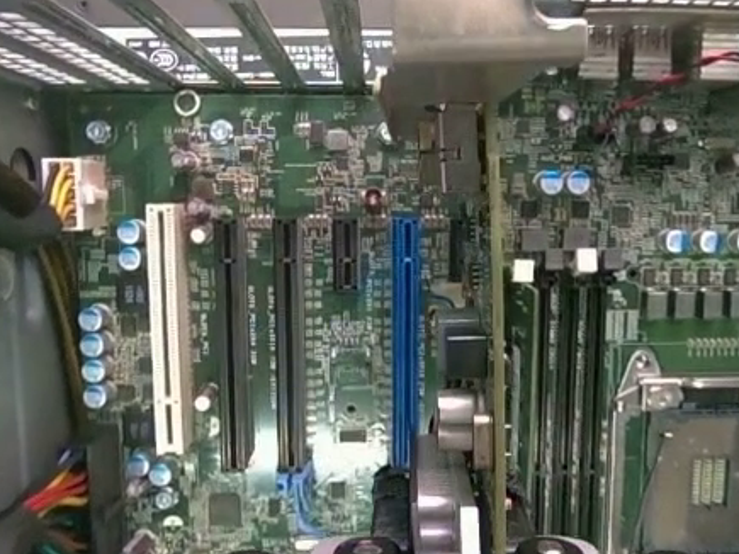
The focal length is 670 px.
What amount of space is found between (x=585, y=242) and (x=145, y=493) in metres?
0.182

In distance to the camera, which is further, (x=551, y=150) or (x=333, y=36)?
(x=551, y=150)

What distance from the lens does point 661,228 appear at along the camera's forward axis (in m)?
0.236

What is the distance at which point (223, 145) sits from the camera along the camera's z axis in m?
0.236

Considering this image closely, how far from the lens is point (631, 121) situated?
232 mm

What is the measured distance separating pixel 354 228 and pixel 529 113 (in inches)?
2.91

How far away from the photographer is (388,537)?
0.110 metres

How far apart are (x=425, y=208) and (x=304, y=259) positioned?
46mm

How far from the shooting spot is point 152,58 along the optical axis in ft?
0.614

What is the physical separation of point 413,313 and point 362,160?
5.6cm

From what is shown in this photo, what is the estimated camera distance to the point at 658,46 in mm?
214

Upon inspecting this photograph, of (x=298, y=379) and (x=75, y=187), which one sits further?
(x=298, y=379)

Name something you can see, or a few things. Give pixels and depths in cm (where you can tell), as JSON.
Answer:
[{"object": "gpu", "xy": [491, 294]}, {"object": "motherboard", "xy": [327, 279], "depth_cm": 23.9}, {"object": "empty CPU socket", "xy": [709, 474], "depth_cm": 24.4}]

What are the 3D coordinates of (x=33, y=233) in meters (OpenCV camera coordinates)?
(-0.092, -0.012, 0.188)

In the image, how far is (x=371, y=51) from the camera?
0.178m

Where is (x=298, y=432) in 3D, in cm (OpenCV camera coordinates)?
(-2.5, 5.6, 24.3)

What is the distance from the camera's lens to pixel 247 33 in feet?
0.522

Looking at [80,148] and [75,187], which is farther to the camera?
[80,148]
